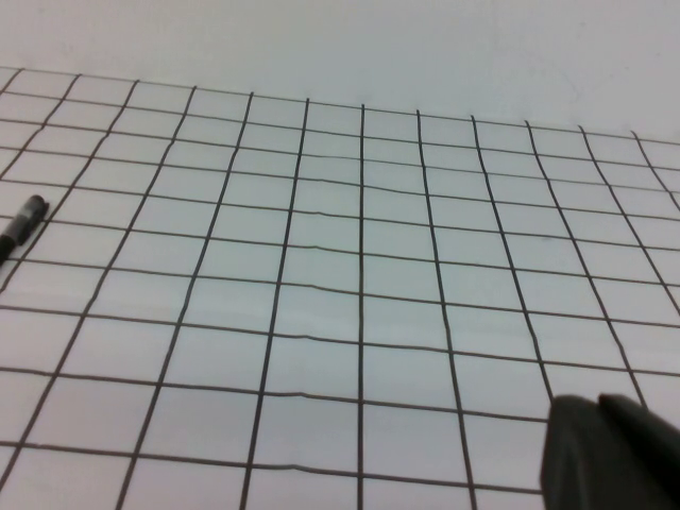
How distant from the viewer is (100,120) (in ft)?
1.61

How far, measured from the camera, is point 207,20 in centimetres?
51.4

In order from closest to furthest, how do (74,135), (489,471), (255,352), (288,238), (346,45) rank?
(489,471) < (255,352) < (288,238) < (74,135) < (346,45)

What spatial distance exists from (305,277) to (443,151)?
0.20 m

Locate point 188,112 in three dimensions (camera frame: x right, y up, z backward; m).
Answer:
(-0.119, 0.125, -0.516)

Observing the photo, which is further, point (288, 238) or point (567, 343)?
point (288, 238)

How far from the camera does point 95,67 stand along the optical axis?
1.784ft

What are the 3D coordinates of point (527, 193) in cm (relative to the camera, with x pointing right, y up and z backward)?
(14.0, 5.6, -47.9)

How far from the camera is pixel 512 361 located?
0.35 metres

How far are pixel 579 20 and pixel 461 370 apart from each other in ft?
1.04

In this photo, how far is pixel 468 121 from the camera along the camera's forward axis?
55.5cm

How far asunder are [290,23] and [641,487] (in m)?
0.49

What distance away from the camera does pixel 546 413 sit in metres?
0.32

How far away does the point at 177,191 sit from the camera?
433mm

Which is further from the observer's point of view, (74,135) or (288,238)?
(74,135)

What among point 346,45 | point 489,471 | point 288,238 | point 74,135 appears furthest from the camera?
point 346,45

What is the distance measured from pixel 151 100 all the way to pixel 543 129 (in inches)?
12.92

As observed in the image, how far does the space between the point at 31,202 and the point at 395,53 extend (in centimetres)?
29.8

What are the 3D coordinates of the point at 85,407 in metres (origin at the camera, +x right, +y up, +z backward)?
(-0.115, -0.063, -0.295)

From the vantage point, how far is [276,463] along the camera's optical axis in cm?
28.4

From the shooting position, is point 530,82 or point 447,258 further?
point 530,82

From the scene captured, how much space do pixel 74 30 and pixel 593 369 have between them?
46.2 cm

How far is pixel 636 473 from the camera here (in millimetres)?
88
